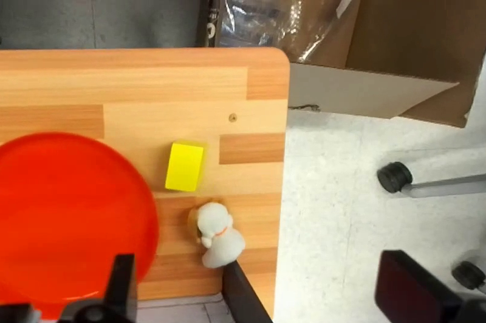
The block width?
about 0.032 metres
How long is the block, as best you can tell?
about 0.046 metres
How far is it from the plate at (x=56, y=211) over to the block at (x=185, y=167)?
about 0.129 metres
